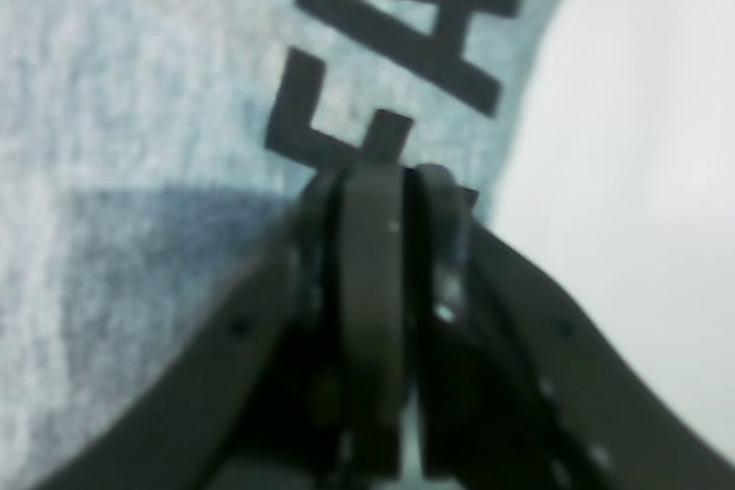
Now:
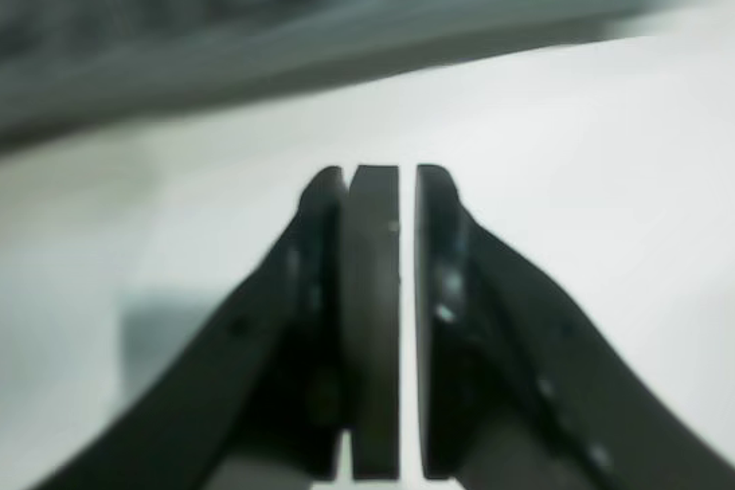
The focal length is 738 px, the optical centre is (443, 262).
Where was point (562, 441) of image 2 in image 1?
on the gripper
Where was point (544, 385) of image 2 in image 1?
on the gripper
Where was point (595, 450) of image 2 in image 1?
on the gripper
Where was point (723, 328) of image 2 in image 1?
out of view
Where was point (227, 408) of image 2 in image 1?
on the gripper
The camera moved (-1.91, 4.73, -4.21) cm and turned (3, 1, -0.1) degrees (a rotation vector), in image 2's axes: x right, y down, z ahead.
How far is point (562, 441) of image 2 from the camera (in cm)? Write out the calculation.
Match in image 1: it moves with the camera, so can't triangulate
Estimated depth ≈ 6.6 cm
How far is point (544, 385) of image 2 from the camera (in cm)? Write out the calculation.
Match in image 1: it moves with the camera, so can't triangulate
Estimated depth ≈ 7.1 cm
